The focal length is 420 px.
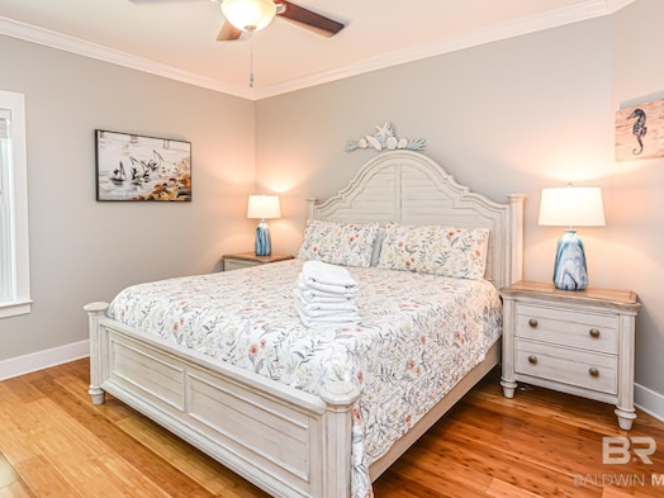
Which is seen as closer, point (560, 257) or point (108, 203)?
point (560, 257)

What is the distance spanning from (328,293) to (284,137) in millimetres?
3156

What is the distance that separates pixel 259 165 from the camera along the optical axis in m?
4.91

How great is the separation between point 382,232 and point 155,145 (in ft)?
7.30

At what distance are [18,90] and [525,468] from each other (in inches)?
158

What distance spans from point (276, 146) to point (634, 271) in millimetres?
3459

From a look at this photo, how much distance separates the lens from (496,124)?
3301 millimetres

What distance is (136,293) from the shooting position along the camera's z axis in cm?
253

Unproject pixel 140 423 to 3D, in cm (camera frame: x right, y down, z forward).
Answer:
(-111, 101, 243)

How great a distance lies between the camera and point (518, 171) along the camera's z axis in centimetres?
322

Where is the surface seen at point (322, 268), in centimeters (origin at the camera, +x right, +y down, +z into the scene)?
(-5, 9, 211)

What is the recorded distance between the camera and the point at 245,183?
484 centimetres

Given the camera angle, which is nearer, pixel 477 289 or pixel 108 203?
pixel 477 289

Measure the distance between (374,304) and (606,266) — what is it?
5.71 feet

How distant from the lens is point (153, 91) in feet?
12.7

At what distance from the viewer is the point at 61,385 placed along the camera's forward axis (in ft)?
9.63

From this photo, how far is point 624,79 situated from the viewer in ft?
8.95

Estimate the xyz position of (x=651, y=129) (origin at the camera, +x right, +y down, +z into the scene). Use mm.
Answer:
(1889, -705, 2563)

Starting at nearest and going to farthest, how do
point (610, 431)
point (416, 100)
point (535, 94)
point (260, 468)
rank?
point (260, 468) → point (610, 431) → point (535, 94) → point (416, 100)

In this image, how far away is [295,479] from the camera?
1653 mm

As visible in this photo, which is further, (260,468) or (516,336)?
(516,336)

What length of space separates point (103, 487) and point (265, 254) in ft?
9.18

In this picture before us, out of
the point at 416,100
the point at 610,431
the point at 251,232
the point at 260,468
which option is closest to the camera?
the point at 260,468
